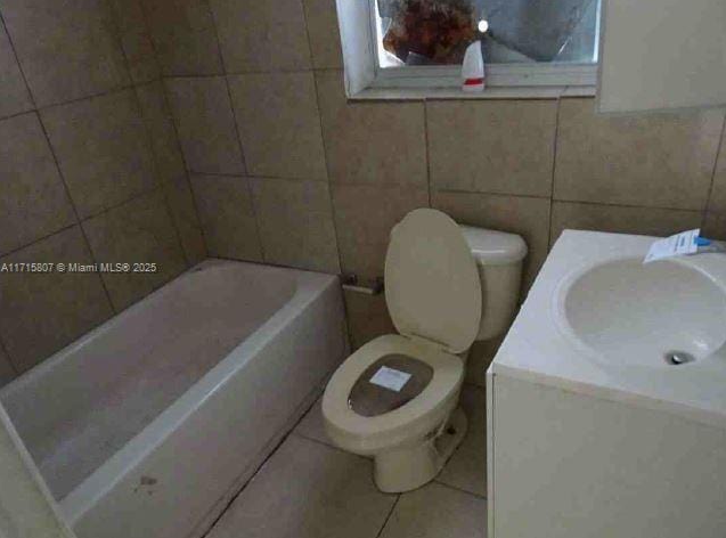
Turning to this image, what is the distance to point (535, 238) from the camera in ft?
5.16

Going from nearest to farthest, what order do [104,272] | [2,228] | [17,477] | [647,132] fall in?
[17,477], [647,132], [2,228], [104,272]

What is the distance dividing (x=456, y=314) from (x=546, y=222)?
14.9 inches

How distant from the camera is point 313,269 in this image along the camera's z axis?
2061mm

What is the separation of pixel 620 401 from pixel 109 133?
1785 millimetres

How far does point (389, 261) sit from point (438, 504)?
0.76 metres

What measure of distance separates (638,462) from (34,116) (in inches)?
71.9

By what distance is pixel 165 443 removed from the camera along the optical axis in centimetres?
138

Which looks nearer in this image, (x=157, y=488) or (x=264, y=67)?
(x=157, y=488)

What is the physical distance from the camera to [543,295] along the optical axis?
1.09 m

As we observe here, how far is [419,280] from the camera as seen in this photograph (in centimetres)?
160

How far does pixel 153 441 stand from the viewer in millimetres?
1369

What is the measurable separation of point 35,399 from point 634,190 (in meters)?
1.90

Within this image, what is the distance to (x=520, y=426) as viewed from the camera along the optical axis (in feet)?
3.14

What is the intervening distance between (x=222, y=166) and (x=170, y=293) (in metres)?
0.55

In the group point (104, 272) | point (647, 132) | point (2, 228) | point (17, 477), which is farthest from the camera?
point (104, 272)

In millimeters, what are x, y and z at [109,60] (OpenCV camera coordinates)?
(-877, -721, 1799)

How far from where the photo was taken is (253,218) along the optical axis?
6.80ft

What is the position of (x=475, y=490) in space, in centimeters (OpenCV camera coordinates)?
(35, 69, 162)

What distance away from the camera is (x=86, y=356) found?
5.91ft

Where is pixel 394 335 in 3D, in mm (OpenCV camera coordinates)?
(108, 226, 1761)

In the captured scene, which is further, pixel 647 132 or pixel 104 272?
pixel 104 272
